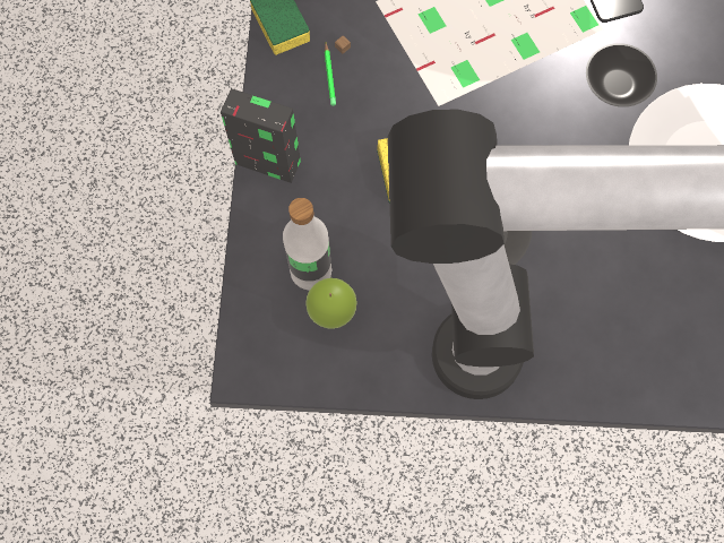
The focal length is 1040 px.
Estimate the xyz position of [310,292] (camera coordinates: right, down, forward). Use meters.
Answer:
(-0.071, 0.029, 1.443)

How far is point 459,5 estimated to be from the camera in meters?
1.651

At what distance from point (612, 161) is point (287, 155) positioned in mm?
668

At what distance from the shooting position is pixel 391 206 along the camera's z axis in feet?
2.941

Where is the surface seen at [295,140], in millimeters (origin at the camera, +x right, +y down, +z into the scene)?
(-94, -187, 1487)

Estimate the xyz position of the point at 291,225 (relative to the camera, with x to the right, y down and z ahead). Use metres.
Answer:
(-0.090, -0.059, 1.332)

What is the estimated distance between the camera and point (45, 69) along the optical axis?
2.601m

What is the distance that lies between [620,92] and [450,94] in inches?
10.28

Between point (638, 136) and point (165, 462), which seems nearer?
point (638, 136)

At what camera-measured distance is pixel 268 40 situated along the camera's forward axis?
1.615m

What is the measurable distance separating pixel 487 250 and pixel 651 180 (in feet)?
0.498

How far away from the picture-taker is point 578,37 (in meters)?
1.630

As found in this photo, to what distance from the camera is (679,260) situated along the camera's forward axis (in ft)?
4.944

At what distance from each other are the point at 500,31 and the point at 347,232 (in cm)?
41.5

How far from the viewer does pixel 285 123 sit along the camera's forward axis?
4.589 ft

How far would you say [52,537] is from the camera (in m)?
2.228

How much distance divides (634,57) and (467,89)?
0.263 m

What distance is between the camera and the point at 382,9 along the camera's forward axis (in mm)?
1650

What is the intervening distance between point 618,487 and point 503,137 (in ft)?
3.324
